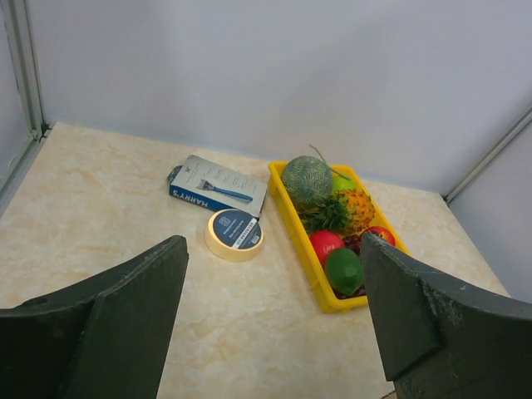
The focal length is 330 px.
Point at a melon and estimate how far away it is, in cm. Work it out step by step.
Position in the image: (307, 179)
Edges: (297, 157), (321, 204)
Apparent size = √((321 − 297)² + (204 − 157)²) = 53 px
True size ≈ 11.7 cm
Distance from the camera = focal length × true size / apparent size = 330 × 11.7 / 53 = 72.8 cm
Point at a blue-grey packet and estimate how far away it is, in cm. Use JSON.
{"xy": [218, 187], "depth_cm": 68.7}
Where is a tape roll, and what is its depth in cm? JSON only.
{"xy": [234, 233], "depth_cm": 60.9}
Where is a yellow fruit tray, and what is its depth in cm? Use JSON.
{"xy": [320, 274], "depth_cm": 57.6}
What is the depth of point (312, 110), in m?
0.798
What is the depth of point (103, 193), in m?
0.622
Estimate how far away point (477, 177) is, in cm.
101.8
